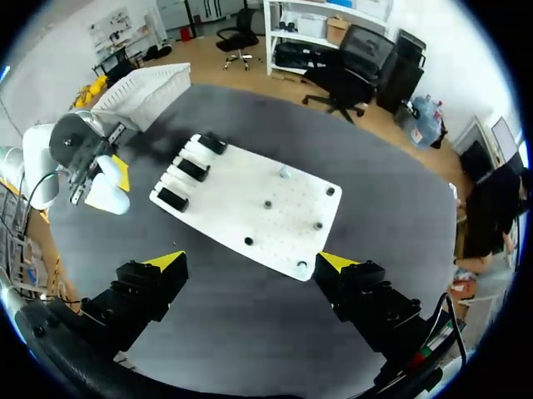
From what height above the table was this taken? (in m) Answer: It's 0.252 m up.
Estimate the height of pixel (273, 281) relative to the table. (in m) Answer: Its height is 0.000 m.
